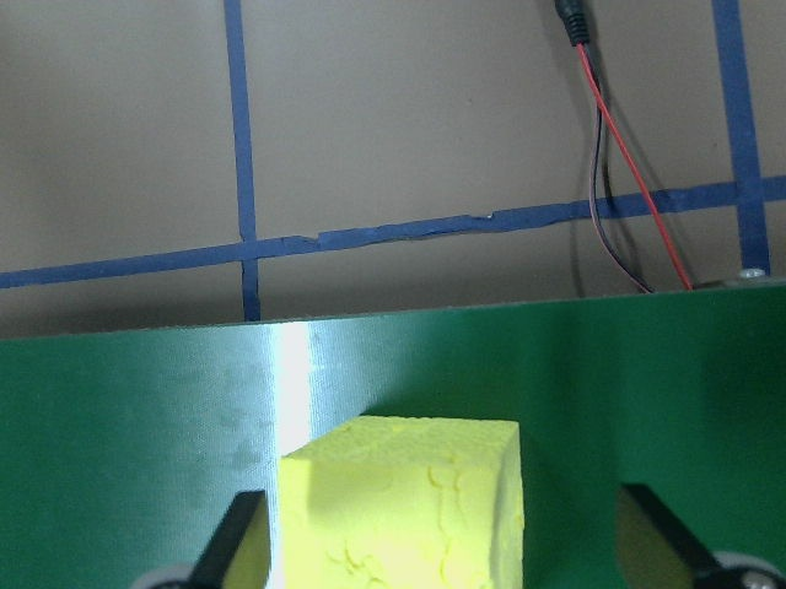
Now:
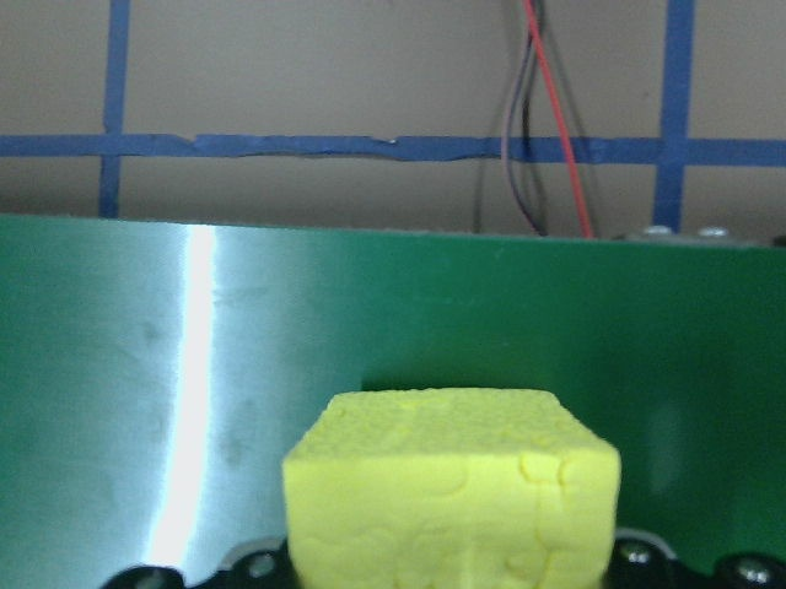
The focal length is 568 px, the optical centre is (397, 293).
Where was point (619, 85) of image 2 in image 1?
[689, 140]
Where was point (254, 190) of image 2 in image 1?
[373, 274]
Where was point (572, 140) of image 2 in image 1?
[653, 194]
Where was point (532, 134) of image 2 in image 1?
[615, 194]
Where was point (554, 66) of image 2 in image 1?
[626, 133]
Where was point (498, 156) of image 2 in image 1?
[587, 217]
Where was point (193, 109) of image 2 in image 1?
[313, 213]
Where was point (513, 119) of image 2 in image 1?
[596, 183]
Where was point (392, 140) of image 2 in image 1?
[488, 215]
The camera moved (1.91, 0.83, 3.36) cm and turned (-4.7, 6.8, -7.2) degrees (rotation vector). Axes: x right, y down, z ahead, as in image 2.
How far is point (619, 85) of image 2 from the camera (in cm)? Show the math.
Same point in image 1: (689, 140)
Lens distortion: small
Corrected for the turn = (689, 140) rotated by (4.7, -6.8, 7.2) degrees = (633, 132)
Parallax in y = 132 − 85 = 47 px
Pixels from centre = 132 − 293 = -161 px
Depth = (focal length × move down − pixels from centre × move ahead) ÷ parallax = (568 × 0.83 − (-161) × 3.36) ÷ 47 = (471.44 − (-540.96)) ÷ 47 = 1012.4 ÷ 47 = 21.5 cm
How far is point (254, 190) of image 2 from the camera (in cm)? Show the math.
Same point in image 1: (373, 274)
Lens distortion: small
Corrected for the turn = (373, 274) rotated by (4.7, -6.8, 7.2) degrees = (310, 219)
Parallax in x = 310 − 254 = 56 px
Pixels from centre = 310 − 397 = -87 px
Depth = (focal length × move right − pixels from centre × move ahead) ÷ parallax = (568 × 1.91 − (-87) × 3.36) ÷ 56 = (1084.88 − (-292.32)) ÷ 56 = 1377.2 ÷ 56 = 24.6 cm
